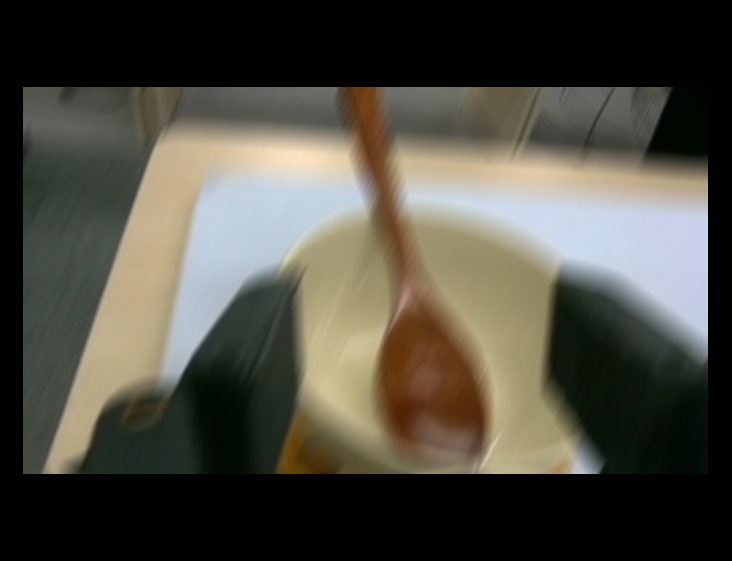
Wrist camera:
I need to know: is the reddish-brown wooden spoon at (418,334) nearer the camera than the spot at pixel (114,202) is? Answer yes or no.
yes
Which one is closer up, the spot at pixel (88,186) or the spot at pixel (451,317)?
The spot at pixel (451,317) is the nearer one.
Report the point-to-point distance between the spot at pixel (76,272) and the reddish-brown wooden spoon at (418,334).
Close to 3.8 ft.
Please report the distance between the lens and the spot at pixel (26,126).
Estimated at 5.1 ft.
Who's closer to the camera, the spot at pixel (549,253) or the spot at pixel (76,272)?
The spot at pixel (549,253) is closer.
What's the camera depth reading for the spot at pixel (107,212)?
Roughly 4.3 ft from the viewpoint.
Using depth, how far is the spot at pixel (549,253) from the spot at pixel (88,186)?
approx 4.5 ft
